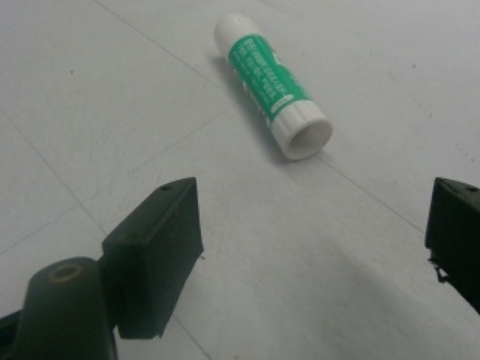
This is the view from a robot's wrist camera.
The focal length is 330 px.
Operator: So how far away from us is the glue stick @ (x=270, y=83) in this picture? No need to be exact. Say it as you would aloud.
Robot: one hundred fifty-five millimetres
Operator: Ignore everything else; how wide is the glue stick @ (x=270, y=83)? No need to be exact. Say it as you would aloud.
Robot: twenty-two millimetres
